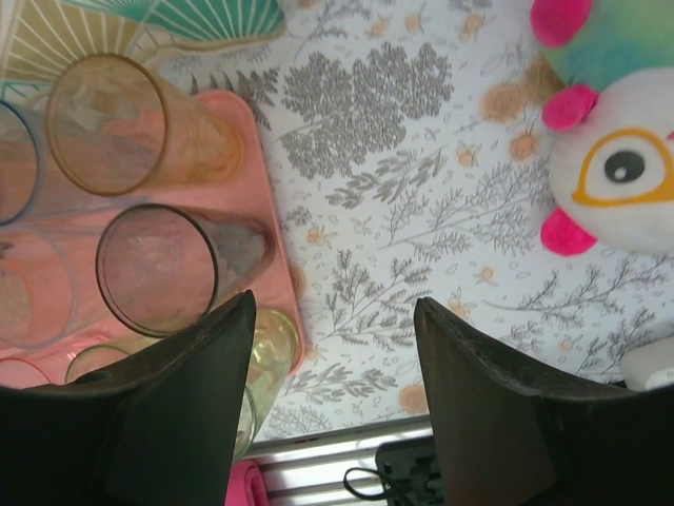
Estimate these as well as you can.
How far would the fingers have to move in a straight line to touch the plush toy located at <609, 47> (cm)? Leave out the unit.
25.6

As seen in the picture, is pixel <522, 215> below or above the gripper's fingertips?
above

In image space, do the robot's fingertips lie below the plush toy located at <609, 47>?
yes

